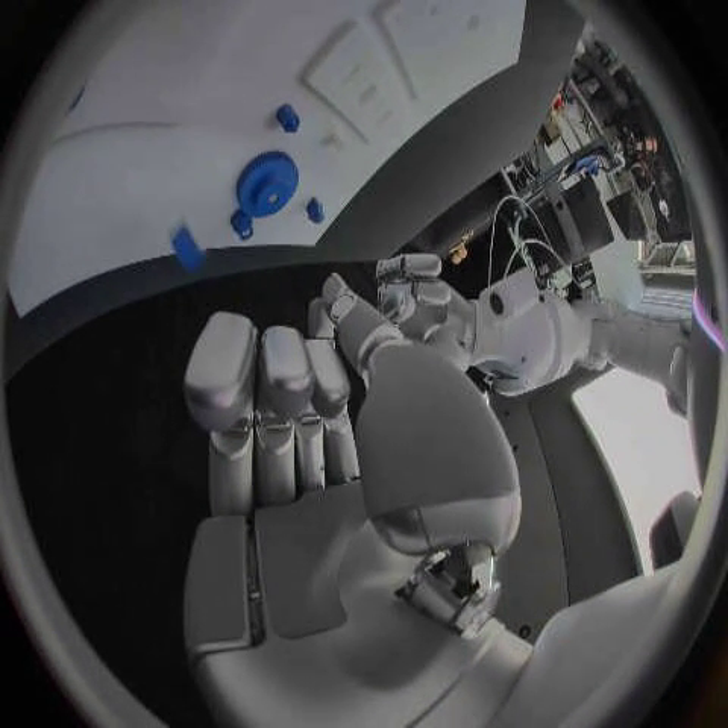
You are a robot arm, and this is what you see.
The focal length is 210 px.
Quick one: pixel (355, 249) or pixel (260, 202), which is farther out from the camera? Pixel (355, 249)
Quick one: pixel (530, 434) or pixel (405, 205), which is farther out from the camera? Pixel (530, 434)
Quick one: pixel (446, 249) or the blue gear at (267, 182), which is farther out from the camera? Pixel (446, 249)
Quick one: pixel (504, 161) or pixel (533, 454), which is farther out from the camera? Pixel (533, 454)
